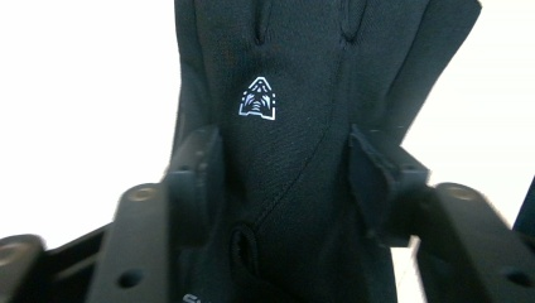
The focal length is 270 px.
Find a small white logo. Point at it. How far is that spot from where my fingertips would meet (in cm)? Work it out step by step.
Where the fingertips would meet: at (279, 139), depth ≈ 10.8 cm
Small white logo: at (256, 104), depth ≈ 9.0 cm
Ahead = object depth - fingertip depth = 9.0 - 10.8 = -1.8 cm
Right of the fingertips ≈ -0.8 cm
Down from the fingertips ≈ -1.1 cm
Distance = √(ahead² + right² + down²) = √((-1.8)² + (-0.8)² + (-1.1)²) = 2.3 cm
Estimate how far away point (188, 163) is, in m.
0.07
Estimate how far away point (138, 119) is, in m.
0.11
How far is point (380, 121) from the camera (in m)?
0.09
